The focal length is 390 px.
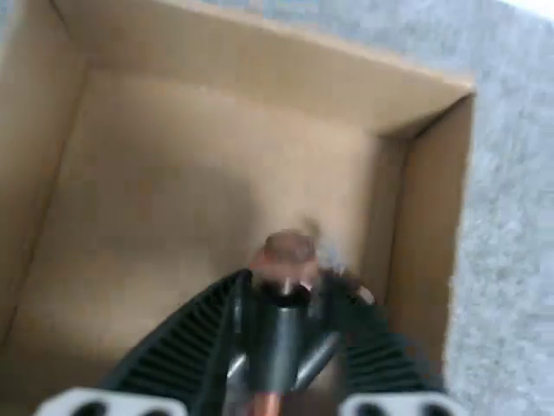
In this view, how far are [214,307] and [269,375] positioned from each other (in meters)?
0.03

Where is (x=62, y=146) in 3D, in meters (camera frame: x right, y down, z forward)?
(-0.096, -0.027, 0.168)

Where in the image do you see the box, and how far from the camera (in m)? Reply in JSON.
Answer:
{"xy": [174, 191], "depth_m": 0.175}

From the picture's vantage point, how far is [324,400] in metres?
0.17

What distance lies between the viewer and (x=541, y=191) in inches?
7.95

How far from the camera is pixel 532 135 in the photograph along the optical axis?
0.681 ft

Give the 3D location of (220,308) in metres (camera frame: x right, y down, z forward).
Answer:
(-0.018, 0.027, 0.105)

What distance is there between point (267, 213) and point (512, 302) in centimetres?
12.5

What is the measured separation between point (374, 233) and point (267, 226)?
0.05m

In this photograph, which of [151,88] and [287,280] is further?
[151,88]

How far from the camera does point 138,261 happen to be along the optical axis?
168mm

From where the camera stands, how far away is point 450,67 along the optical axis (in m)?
0.21

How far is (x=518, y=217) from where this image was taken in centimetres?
19.8

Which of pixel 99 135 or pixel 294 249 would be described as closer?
pixel 294 249

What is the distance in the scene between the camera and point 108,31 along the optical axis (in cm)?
15.5

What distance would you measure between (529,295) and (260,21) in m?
0.17

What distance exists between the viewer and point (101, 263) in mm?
166
